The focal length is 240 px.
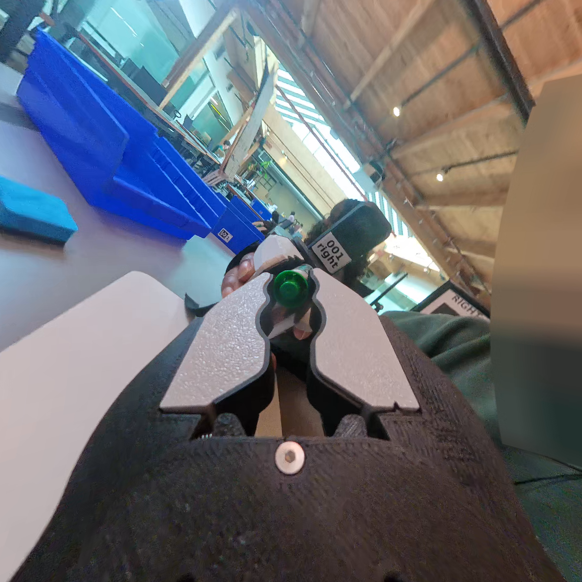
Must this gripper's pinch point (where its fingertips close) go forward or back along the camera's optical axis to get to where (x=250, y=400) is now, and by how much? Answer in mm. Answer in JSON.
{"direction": "back", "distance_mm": 74}

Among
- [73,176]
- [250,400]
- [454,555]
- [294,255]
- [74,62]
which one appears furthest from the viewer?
[74,62]

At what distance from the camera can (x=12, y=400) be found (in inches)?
4.96

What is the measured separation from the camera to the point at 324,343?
8.2 cm

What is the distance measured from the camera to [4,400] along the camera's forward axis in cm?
12.4

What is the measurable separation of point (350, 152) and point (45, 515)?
5811 mm

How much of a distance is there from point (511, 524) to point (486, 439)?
16 millimetres

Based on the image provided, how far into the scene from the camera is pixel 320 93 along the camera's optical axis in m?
4.47

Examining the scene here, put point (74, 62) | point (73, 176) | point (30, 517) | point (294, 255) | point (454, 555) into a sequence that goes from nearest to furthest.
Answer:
point (454, 555)
point (30, 517)
point (294, 255)
point (73, 176)
point (74, 62)

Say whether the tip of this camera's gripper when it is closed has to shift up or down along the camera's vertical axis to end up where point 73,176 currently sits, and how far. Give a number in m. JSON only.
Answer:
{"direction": "up", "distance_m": 0.144}

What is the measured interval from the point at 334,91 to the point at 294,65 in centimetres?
82.6

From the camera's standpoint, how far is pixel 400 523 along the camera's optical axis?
0.137 ft

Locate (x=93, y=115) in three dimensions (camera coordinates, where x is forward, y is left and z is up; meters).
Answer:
(0.308, 0.249, 0.222)

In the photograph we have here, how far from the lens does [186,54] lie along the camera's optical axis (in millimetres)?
4186

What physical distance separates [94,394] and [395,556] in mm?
187

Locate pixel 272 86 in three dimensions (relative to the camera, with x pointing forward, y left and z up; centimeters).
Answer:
(109.1, 8.3, 91.3)

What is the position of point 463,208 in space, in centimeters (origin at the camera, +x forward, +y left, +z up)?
(404.2, -285.2, 136.2)

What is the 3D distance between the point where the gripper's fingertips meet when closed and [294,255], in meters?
0.05

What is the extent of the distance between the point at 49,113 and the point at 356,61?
5.02 meters

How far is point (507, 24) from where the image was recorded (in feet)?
6.78

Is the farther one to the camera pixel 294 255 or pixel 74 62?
pixel 74 62

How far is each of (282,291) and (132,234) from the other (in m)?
0.32

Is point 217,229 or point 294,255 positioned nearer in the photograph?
point 294,255

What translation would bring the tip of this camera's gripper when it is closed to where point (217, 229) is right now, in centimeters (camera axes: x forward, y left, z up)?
(64.2, 23.7, 19.1)

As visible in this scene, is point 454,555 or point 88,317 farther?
point 88,317

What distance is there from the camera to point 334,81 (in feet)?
14.35

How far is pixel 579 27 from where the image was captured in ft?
5.93
